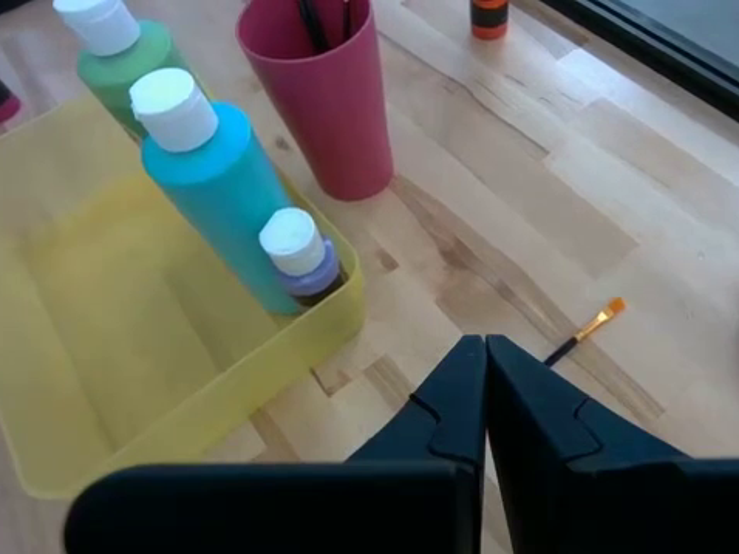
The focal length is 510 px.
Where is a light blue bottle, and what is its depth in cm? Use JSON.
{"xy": [206, 161], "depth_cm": 20.9}
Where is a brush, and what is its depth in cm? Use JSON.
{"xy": [614, 308], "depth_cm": 31.4}
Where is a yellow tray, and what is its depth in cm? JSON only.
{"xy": [133, 350], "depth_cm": 32.5}
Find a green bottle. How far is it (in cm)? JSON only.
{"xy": [130, 48], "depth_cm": 24.6}
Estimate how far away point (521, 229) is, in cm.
34.8
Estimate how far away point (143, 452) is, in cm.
24.4
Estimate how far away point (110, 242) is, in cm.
36.9
